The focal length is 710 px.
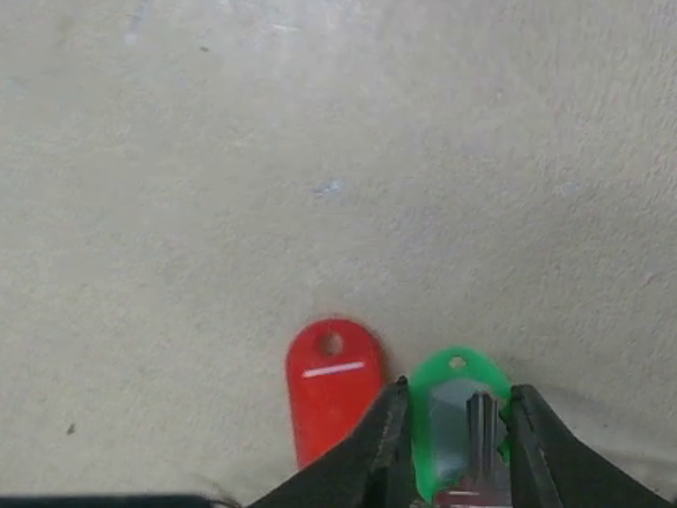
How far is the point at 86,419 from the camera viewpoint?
0.676ft

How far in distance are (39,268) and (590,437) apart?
5.73 inches

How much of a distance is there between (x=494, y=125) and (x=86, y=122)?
97 mm

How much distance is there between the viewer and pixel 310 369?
17.0cm

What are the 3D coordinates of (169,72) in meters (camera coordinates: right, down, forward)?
(-0.037, -0.041, 0.171)

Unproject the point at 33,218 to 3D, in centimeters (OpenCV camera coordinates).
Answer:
(-7.5, -0.9, 19.4)

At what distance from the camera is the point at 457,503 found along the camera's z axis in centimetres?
14.8

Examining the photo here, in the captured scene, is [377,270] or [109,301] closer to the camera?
[377,270]

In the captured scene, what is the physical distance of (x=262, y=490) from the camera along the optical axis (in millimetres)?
195

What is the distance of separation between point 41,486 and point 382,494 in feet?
0.520

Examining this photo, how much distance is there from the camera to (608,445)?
159 millimetres

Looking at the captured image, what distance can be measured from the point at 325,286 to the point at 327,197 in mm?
22

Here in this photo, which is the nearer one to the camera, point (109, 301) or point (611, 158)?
point (611, 158)

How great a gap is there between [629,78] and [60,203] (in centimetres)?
13.9

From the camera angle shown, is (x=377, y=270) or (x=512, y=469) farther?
(x=377, y=270)

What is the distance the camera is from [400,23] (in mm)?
151

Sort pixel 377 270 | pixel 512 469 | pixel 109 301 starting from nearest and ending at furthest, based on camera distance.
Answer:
pixel 512 469, pixel 377 270, pixel 109 301

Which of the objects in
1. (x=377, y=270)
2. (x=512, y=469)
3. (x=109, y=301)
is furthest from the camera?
(x=109, y=301)

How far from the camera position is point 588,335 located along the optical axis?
15.5 cm

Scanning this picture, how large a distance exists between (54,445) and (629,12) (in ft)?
0.613

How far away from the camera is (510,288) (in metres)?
0.158

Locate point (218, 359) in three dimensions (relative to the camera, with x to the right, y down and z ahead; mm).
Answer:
(-30, 27, 188)

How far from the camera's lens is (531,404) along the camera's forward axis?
0.126m
